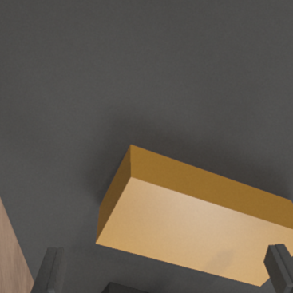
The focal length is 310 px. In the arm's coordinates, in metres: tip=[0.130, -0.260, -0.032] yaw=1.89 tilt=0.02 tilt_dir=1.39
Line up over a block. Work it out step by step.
Block: pixel (196, 218)
Going straight down, the gripper lands at: (161, 226)
Error right in the picture ≈ 0.015 m
Error up in the picture ≈ 0.004 m
Picture right, in the arm's axes = (cos(yaw), sin(yaw)) = (cos(1.89), sin(1.89)) = (-0.314, 0.949)
Picture up, in the arm's axes = (-sin(yaw), cos(yaw)) = (-0.949, -0.314)
Move = error right × picture right + error up × picture up = 0.015 × (-0.314, 0.949) + 0.004 × (-0.949, -0.314) = (-0.009, 0.013) m
Goal = tip + move = (0.130, -0.260) + (-0.009, 0.013) = (0.121, -0.247) m
Distance to move = √((-0.009)² + 0.013²) = 0.016 m
Lined up before moving (within 0.02 m)? 0.016 < 0.02, so yes
